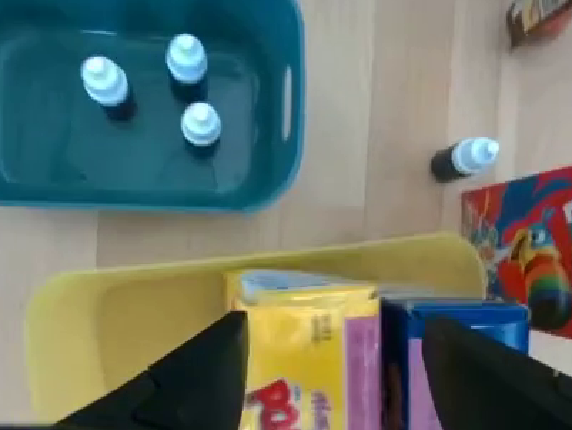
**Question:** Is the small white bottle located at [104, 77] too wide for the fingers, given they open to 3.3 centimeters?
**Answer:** No

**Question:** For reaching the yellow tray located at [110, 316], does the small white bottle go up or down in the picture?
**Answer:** Down

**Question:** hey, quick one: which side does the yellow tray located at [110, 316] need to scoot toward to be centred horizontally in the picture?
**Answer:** Right

